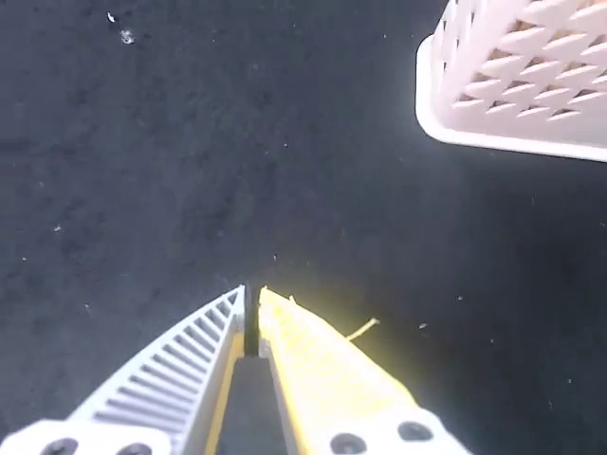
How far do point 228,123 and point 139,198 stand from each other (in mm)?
61

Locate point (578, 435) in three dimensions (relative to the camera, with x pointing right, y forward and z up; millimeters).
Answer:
(131, 197, -98)

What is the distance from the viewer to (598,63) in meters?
0.17

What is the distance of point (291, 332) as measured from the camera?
0.369ft

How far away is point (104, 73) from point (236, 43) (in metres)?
0.07

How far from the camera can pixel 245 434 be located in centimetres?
19.0

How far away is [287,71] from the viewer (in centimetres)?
24.5

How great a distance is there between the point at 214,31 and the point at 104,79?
0.07 metres

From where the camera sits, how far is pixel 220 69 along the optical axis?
0.24m

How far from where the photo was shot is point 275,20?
0.26 metres

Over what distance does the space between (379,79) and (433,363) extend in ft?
0.51

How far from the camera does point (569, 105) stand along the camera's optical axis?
0.644 ft

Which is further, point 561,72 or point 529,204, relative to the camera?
point 529,204

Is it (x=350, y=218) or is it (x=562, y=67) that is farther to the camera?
(x=350, y=218)

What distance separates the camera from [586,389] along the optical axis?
203 mm

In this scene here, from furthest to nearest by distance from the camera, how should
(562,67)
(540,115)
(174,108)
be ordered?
(174,108), (540,115), (562,67)

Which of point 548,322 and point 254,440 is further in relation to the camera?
point 548,322

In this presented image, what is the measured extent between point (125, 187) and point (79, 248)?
1.45 inches

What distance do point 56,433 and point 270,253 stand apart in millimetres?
147

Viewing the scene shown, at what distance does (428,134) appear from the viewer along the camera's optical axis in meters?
0.24

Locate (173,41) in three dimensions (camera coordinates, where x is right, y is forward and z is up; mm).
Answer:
(-67, 245, 102)

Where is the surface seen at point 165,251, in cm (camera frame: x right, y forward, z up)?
(-6.2, 21.0, -1.5)

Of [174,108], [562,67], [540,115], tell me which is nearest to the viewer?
[562,67]
